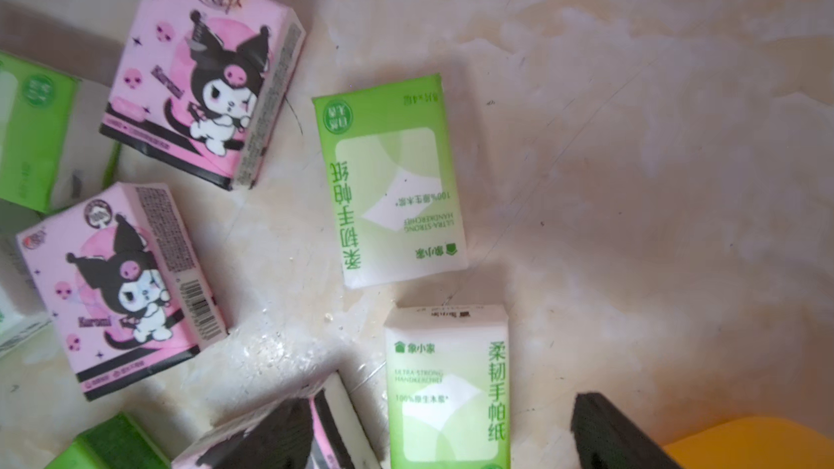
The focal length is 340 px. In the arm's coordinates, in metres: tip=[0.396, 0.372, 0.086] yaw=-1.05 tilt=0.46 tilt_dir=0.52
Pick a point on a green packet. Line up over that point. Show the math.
Green packet: pixel (446, 345)
Spot straight below the gripper: (437, 362)
Gap right in the image ≈ 0.003 m
Gap up in the image ≈ 0.006 m
Image right, in the arm's axes = (cos(yaw), sin(yaw)) = (cos(-1.05), sin(-1.05)) = (0.498, -0.867)
Image up, in the arm's axes = (-sin(yaw), cos(yaw)) = (0.867, 0.498)
Move = gap right × image right + gap up × image up = 0.003 × (0.498, -0.867) + 0.006 × (0.867, 0.498) = (0.007, 0.000) m
Target = tip + move = (0.396, 0.372) + (0.007, 0.000) = (0.403, 0.372) m
Distance to move = √(0.007² + 0.000²) = 0.007 m
Lined up before the move (within 0.02 m)? 0.007 < 0.02, so yes
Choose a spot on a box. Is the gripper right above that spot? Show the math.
Box: pixel (383, 132)
Spot straight below the gripper: (437, 362)
Gap right in the image ≈ -0.021 m
Gap up in the image ≈ 0.087 m
Image right, in the arm's axes = (cos(yaw), sin(yaw)) = (cos(-1.05), sin(-1.05)) = (0.498, -0.867)
Image up, in the arm's axes = (-sin(yaw), cos(yaw)) = (0.867, 0.498)
Move = gap right × image right + gap up × image up = -0.021 × (0.498, -0.867) + 0.087 × (0.867, 0.498) = (0.065, 0.062) m
Target = tip + move = (0.396, 0.372) + (0.065, 0.062) = (0.461, 0.434) m
Distance to move = √(0.065² + 0.062²) = 0.090 m
Lined up (within 0.02 m)? 0.090 ≥ 0.02, so no
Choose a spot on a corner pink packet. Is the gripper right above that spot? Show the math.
Corner pink packet: pixel (211, 51)
Spot straight below the gripper: (437, 362)
Gap right in the image ≈ -0.088 m
Gap up in the image ≈ 0.115 m
Image right, in the arm's axes = (cos(yaw), sin(yaw)) = (cos(-1.05), sin(-1.05)) = (0.498, -0.867)
Image up, in the arm's axes = (-sin(yaw), cos(yaw)) = (0.867, 0.498)
Move = gap right × image right + gap up × image up = -0.088 × (0.498, -0.867) + 0.115 × (0.867, 0.498) = (0.056, 0.134) m
Target = tip + move = (0.396, 0.372) + (0.056, 0.134) = (0.452, 0.506) m
Distance to move = √(0.056² + 0.134²) = 0.145 m
Lined up (within 0.02 m)? 0.145 ≥ 0.02, so no
